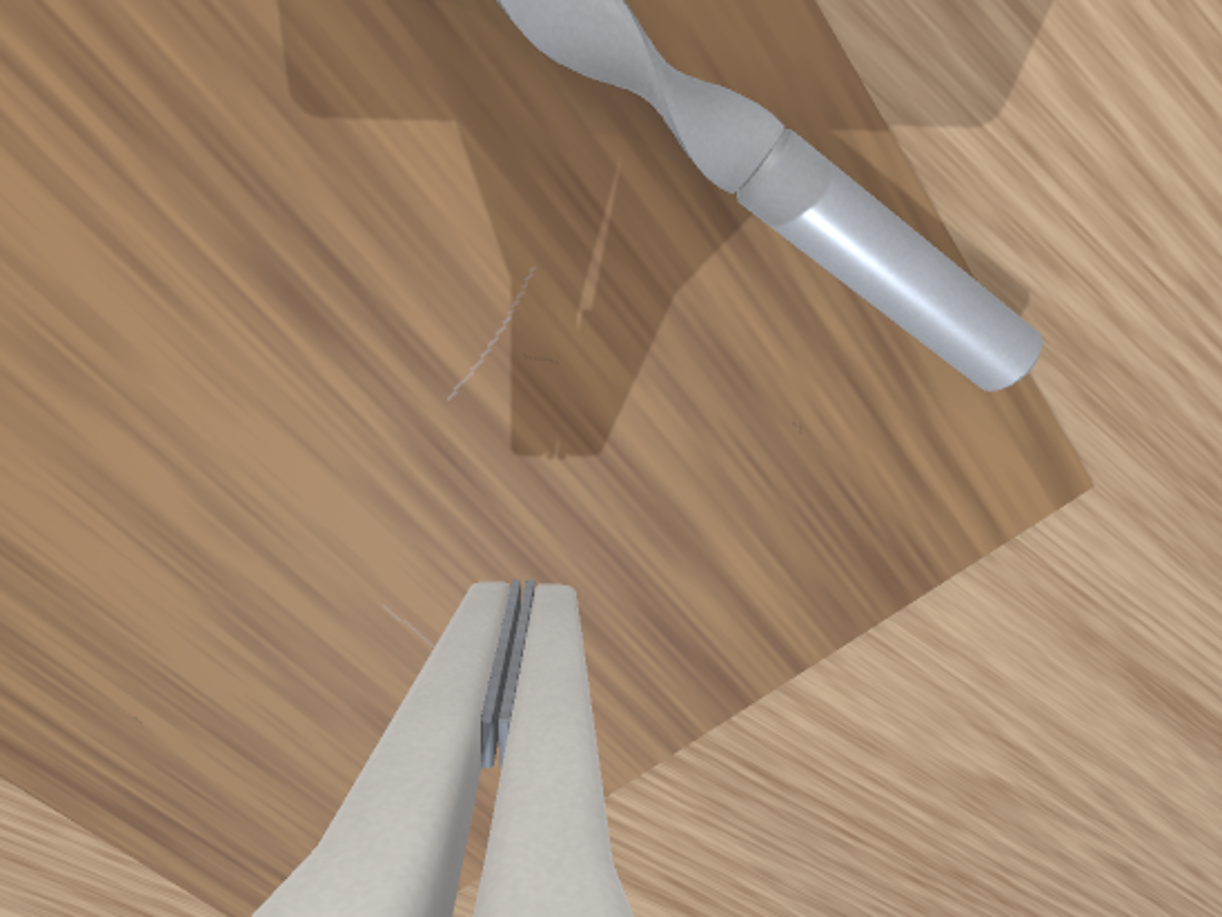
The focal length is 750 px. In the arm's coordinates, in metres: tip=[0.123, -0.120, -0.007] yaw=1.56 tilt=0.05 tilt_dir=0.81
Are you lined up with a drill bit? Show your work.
Drill bit: at (746, 152)
Where the gripper would land: (532, 518)
Error right in the image ≈ 0.031 m
Error up in the image ≈ 0.065 m
Image right, in the arm's axes = (cos(yaw), sin(yaw)) = (cos(1.56), sin(1.56)) = (0.011, 1.000)
Image up, in the arm's axes = (-sin(yaw), cos(yaw)) = (-1.000, 0.011)
Move = error right · image right + error up · image up = 0.031 · (0.011, 1.000) + 0.065 · (-1.000, 0.011) = (-0.065, 0.032) m
Target = tip + move = (0.123, -0.120) + (-0.065, 0.032) = (0.058, -0.088) m
Distance to move = √((-0.065)² + 0.032²) = 0.072 m
Lined up (within 0.02 m)? 0.072 ≥ 0.02, so no
